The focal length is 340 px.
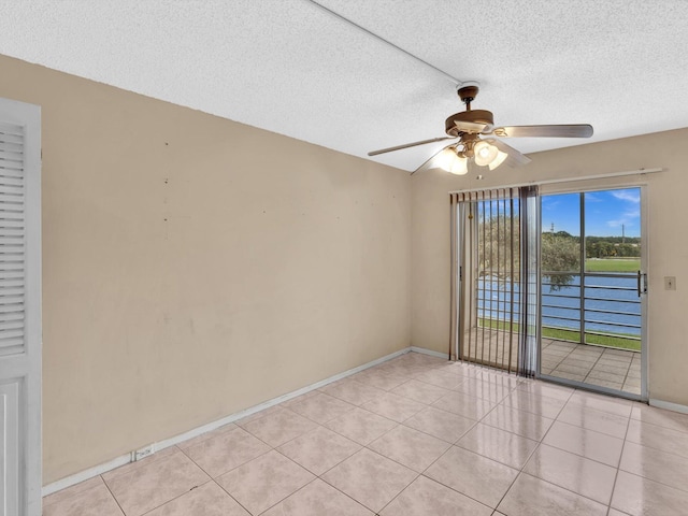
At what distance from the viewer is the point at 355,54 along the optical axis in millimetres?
1851

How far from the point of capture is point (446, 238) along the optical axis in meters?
4.37

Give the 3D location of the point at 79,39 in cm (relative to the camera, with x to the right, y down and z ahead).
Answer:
(-133, -110, 173)

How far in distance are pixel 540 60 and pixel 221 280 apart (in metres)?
2.56

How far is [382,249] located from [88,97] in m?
3.10

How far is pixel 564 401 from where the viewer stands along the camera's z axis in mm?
3201

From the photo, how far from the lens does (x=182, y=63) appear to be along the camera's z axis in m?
1.96

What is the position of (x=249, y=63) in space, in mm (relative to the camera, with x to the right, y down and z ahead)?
(-535, -1103, 1955)

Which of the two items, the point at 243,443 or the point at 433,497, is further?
the point at 243,443

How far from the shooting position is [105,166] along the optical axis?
2.17 metres

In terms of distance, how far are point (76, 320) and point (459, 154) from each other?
8.62ft

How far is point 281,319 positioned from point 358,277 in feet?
3.75

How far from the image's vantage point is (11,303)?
161 centimetres

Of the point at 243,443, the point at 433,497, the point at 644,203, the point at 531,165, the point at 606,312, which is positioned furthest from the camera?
the point at 606,312

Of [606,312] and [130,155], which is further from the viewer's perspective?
[606,312]

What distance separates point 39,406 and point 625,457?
3.50m

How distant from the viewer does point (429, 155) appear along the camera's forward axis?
12.5 ft

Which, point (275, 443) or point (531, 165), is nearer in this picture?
point (275, 443)

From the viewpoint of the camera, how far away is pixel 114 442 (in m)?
2.22

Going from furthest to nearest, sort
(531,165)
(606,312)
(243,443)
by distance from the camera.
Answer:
1. (606,312)
2. (531,165)
3. (243,443)

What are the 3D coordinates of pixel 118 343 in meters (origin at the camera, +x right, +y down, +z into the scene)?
(-1.47, 0.56, 2.24)

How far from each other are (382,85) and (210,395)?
2.58m

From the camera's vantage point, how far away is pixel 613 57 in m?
1.88
